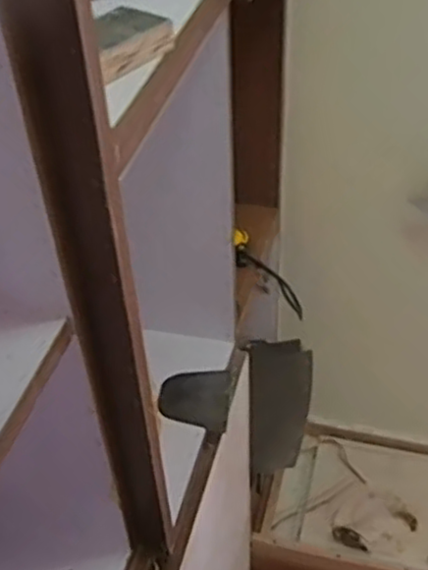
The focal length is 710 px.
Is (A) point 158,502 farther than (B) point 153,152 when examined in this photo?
No

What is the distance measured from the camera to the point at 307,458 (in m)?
1.549

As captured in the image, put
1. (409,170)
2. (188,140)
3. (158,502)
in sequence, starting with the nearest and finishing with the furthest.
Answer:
1. (158,502)
2. (188,140)
3. (409,170)

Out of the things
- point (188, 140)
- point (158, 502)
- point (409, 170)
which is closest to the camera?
point (158, 502)

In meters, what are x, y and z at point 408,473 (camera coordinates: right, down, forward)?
(0.435, 0.422, 1.543)

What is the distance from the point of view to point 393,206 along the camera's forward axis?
4.096 feet

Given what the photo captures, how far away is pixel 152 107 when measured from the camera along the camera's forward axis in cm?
54.1

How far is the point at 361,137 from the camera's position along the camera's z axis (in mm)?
1187

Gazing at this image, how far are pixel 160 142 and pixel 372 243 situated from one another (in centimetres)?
46.8

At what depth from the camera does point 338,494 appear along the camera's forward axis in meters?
1.518

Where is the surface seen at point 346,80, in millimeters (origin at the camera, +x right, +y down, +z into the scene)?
(203, -310, 1145)

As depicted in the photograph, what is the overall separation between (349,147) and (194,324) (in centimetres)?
40.9

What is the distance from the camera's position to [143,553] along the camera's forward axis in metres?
0.790

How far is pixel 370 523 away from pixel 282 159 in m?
0.760

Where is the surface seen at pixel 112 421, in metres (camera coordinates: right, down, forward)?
(-0.093, 0.126, 0.637)

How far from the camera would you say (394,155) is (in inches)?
47.00

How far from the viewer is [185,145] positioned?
3.371 ft

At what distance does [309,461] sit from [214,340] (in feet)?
2.127

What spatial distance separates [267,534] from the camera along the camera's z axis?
1424 millimetres

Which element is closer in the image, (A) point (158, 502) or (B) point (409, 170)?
(A) point (158, 502)

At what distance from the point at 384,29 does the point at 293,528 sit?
3.096 feet

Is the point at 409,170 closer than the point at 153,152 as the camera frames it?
No

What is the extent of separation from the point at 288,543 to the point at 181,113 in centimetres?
87.0
